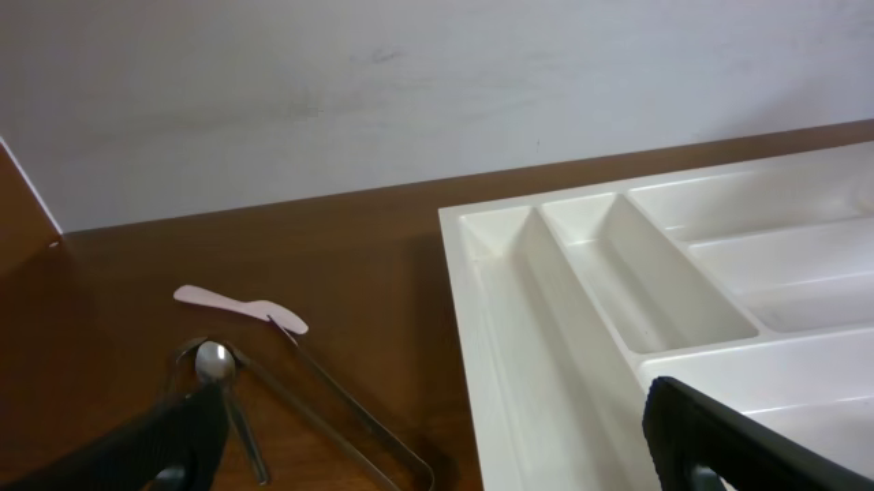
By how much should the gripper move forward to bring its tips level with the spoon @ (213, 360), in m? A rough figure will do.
~0.20 metres.

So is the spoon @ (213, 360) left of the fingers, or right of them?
Left.

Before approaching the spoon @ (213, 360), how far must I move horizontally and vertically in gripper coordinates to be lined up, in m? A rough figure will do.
0.17 metres to the left and 0.16 metres down.

